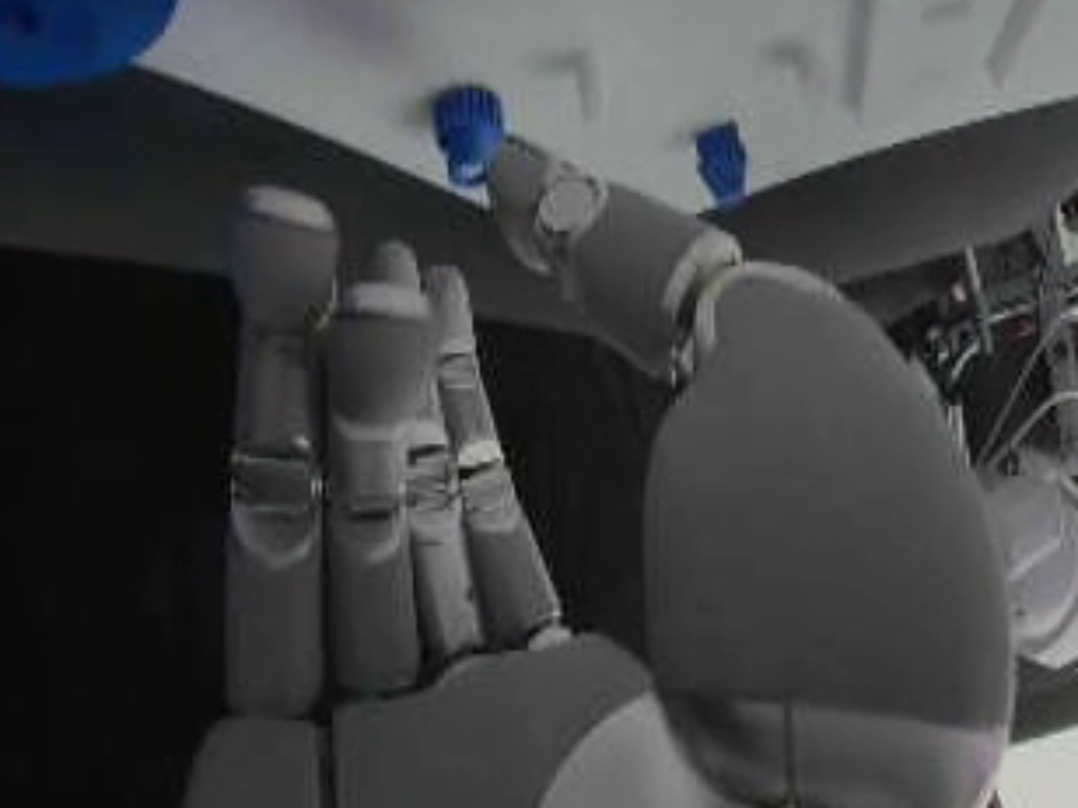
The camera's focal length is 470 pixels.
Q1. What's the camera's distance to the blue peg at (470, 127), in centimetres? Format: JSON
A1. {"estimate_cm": 13.0}

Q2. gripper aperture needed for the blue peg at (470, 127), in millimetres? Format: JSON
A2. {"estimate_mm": 22}

